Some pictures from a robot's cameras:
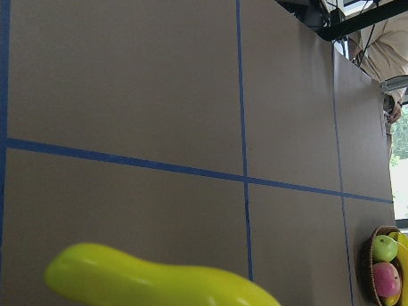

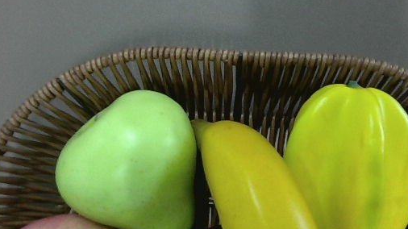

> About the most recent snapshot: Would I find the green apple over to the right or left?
Left.
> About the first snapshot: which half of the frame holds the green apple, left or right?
Right.
